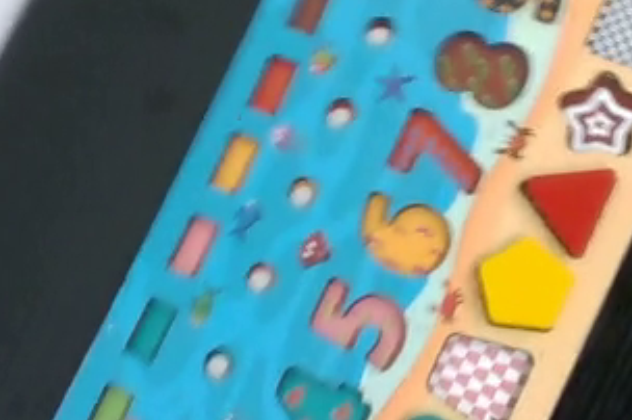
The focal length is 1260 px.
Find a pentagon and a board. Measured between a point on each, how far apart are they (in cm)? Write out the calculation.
Pentagon: pixel (527, 279), depth ≈ 47.9 cm
Board: pixel (123, 346), depth ≈ 51.5 cm
Offset in the image plane ≈ 16.2 cm
Depth offset = 51.5 - 47.9 = 3.6 cm
Straight-line distance = sqrt(offset in the image plane^2 + depth offset^2) = sqrt(16.2^2 + 3.6^2) = 16.6 cm
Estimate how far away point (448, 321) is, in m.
0.483
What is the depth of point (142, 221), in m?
0.531
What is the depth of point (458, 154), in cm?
50.0
